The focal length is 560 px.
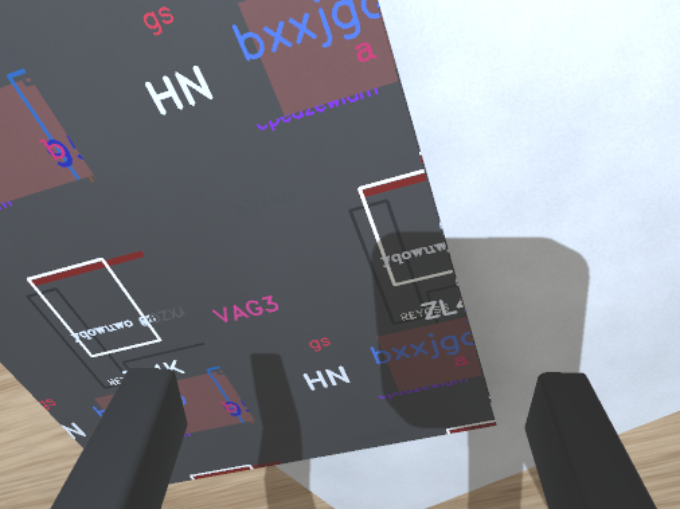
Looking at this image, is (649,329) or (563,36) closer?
(563,36)

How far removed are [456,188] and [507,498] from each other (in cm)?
17.0

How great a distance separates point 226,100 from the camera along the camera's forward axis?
141 millimetres

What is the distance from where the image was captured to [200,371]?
0.656 ft

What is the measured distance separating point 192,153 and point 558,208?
0.109m

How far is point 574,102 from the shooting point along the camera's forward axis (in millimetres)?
149

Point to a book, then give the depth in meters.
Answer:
(190,183), 0.155 meters

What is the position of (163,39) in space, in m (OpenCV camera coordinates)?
(-0.042, -0.051, 0.133)

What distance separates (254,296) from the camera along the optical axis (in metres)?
0.178

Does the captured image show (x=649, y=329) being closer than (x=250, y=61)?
No

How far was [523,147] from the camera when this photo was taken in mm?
157

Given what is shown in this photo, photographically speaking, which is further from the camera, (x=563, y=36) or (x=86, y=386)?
(x=86, y=386)

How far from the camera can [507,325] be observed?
19.7 cm

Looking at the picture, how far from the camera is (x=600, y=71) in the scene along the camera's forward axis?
0.143m

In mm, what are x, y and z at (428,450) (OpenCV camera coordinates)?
(38, 84, 241)

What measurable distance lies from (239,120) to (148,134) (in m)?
0.025

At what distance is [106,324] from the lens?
0.189 metres

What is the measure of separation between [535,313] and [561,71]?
0.279 feet
